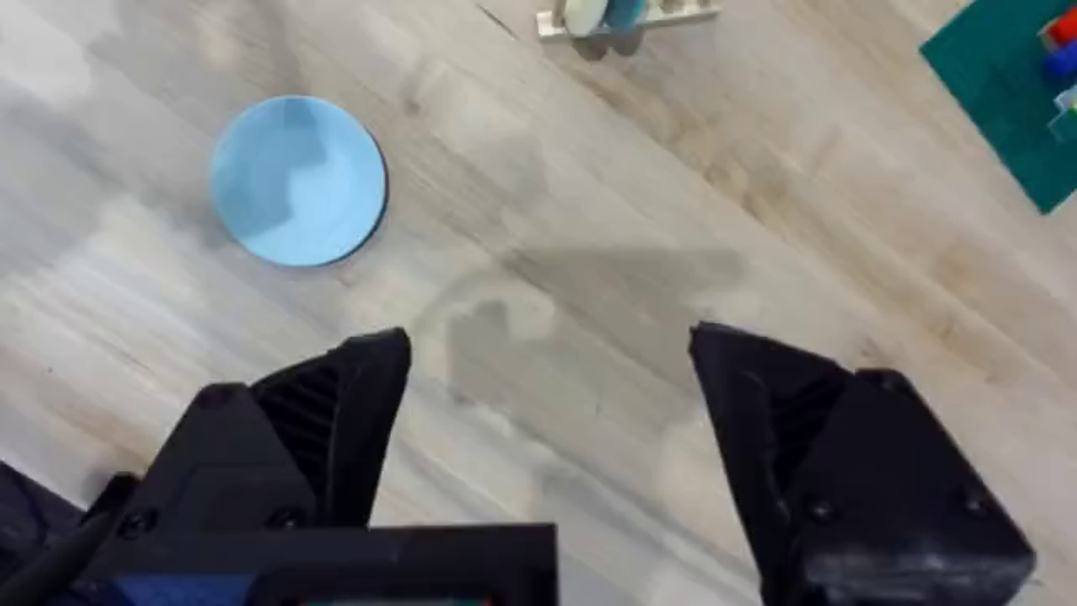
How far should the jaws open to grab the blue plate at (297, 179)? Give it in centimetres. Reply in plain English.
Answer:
Close to 11.5 centimeters.
